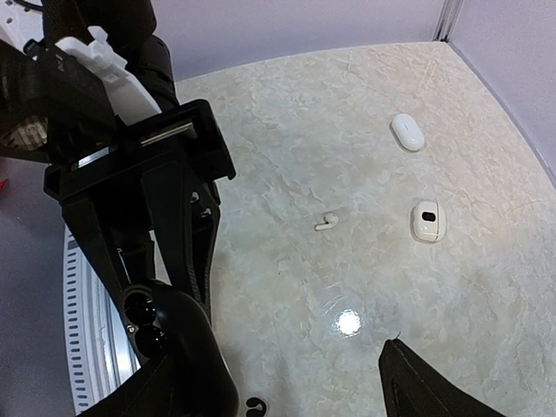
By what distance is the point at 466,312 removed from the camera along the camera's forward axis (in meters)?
0.309

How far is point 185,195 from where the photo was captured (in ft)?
0.394

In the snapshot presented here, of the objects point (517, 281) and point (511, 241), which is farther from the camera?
point (511, 241)

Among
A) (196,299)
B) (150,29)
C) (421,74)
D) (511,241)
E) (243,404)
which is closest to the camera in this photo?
(196,299)

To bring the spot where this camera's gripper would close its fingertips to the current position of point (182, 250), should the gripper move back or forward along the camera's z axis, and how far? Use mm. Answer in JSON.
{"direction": "forward", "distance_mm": 24}

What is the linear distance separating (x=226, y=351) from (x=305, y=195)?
222mm

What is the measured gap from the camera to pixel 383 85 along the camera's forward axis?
48.4cm

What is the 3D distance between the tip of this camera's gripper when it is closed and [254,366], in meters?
0.247

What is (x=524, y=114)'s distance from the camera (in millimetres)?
434

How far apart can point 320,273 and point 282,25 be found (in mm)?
478

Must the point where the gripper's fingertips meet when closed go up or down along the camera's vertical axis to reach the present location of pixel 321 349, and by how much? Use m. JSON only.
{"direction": "down", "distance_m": 0.108}

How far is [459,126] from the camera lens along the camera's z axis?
0.437 m

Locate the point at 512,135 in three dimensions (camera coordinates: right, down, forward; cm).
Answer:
(44.1, -13.6, 42.7)

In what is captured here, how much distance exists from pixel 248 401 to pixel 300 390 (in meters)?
0.060

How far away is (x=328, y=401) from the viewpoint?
0.279m

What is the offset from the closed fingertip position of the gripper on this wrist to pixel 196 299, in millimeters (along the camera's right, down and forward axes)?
(-37, -13, 27)

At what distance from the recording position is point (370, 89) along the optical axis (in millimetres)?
480

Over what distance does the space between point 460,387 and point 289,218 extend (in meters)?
0.312

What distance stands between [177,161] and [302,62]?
483mm

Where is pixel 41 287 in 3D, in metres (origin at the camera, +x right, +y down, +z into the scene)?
(-0.373, 0.127, 0.349)

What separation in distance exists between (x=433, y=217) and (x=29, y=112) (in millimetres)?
390

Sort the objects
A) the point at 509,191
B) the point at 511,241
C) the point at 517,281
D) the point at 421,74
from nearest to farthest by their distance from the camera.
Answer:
the point at 517,281
the point at 511,241
the point at 509,191
the point at 421,74

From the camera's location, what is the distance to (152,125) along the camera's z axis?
0.130 meters

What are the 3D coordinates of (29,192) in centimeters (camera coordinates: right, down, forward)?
(-48.1, -2.8, 43.1)

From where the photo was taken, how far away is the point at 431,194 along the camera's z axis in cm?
38.4

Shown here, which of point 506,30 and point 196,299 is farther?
point 506,30
